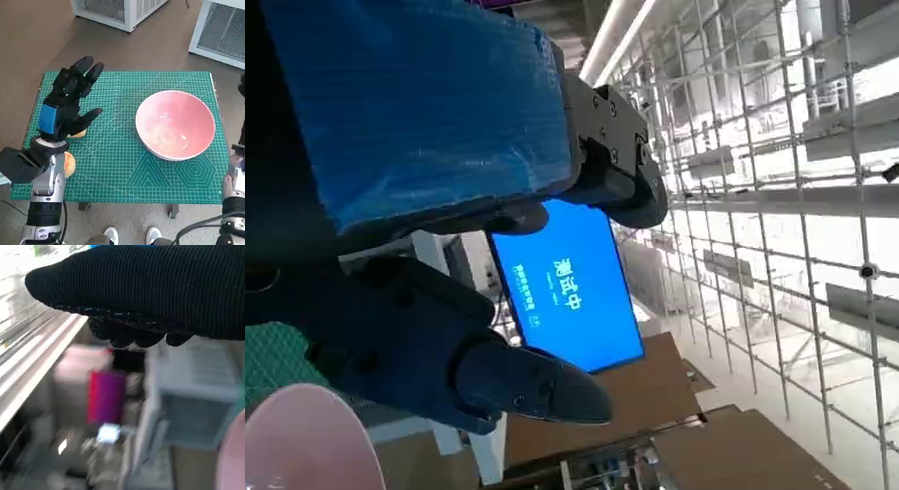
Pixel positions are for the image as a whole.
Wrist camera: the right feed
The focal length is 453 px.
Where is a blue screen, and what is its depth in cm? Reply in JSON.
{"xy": [566, 300], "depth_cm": 121.6}
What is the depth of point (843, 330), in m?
3.062
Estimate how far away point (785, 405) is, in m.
3.653
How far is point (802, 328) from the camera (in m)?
3.368
